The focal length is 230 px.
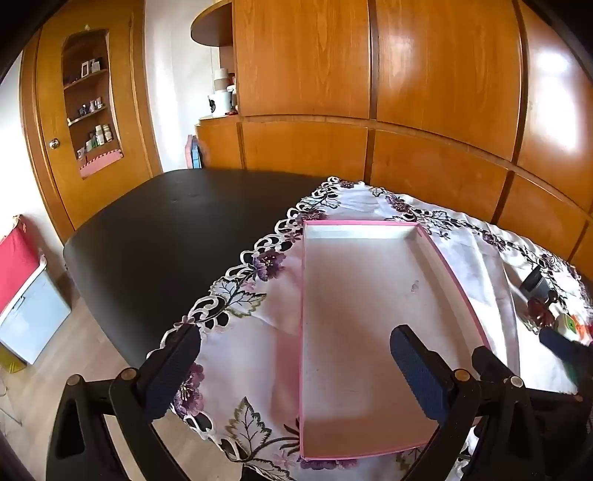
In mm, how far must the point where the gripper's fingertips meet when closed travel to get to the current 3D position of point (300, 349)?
92

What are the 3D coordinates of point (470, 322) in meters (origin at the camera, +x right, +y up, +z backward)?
(0.190, -0.069, -0.186)

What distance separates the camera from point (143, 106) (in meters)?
1.15

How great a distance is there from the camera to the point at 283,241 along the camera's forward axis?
344 millimetres

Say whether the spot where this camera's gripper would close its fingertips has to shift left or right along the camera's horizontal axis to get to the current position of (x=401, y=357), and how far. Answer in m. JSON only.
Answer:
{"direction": "right", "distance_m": 0.050}

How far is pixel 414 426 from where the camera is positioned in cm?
13.3

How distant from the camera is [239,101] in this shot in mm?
531

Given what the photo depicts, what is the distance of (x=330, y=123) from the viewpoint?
48.5cm

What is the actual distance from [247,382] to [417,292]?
0.707 feet

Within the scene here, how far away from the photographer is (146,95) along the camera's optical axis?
1.11 metres

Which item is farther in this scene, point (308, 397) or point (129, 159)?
point (129, 159)

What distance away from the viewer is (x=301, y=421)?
13.5 cm

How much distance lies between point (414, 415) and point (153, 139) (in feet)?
6.68

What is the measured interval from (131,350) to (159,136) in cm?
179.6

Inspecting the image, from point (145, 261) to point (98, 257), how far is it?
0.16m

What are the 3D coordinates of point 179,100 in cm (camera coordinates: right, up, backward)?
(-76.9, 105.0, -110.1)

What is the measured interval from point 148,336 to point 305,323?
0.18 meters

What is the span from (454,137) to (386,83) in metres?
0.20

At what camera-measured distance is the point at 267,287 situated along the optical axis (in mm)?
272

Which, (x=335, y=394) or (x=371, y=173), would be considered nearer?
(x=335, y=394)

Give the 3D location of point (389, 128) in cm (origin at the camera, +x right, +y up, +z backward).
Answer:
(22.1, 30.3, -43.6)

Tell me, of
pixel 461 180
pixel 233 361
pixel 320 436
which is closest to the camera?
pixel 320 436

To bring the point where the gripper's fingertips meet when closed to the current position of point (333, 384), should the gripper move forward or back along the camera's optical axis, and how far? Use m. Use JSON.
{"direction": "forward", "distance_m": 0.044}

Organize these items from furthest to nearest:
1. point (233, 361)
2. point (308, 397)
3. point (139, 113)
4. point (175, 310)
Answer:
point (139, 113) > point (175, 310) > point (233, 361) > point (308, 397)

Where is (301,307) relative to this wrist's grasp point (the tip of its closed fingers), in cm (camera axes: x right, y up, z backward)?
(0.7, -1.2, -8.5)

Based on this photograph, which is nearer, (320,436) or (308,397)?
(320,436)

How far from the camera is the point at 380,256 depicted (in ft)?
0.99
